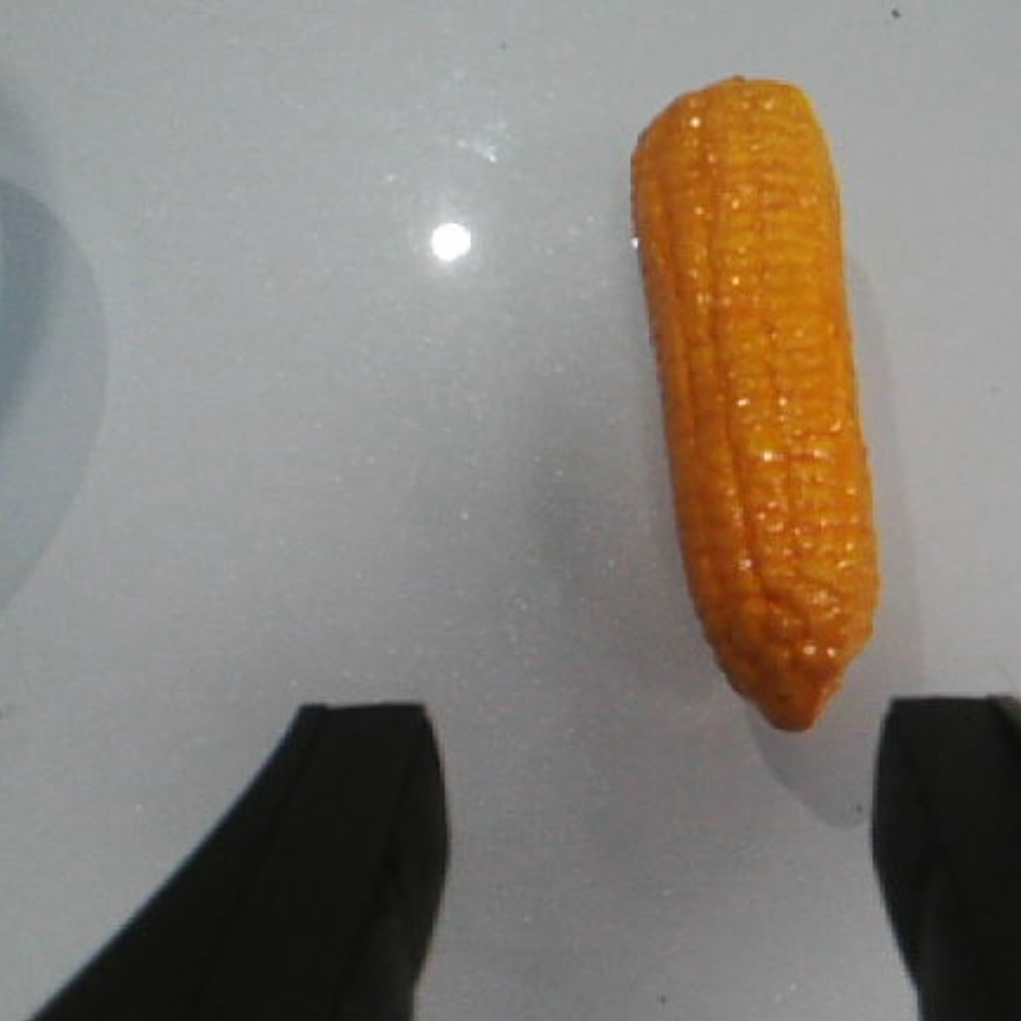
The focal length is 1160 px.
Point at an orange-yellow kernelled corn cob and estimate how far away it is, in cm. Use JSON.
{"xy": [735, 184], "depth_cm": 22.7}
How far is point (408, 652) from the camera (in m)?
0.251
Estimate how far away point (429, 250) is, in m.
0.282
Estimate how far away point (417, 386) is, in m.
0.271
